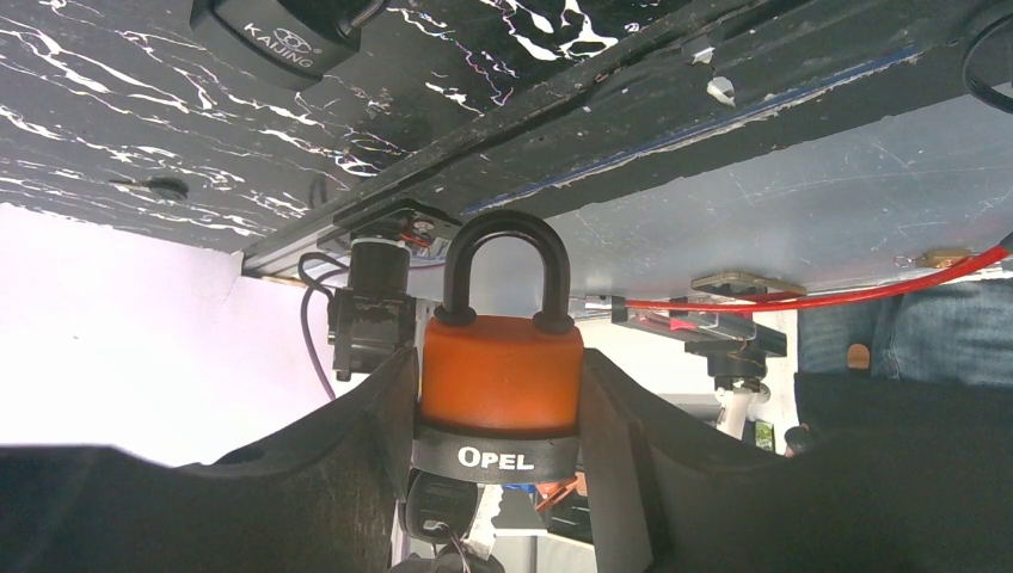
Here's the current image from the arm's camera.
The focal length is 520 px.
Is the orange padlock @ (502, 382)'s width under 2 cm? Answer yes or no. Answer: no
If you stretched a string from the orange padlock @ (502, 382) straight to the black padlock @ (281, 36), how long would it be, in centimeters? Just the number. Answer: 18.8
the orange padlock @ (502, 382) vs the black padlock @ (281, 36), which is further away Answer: black padlock
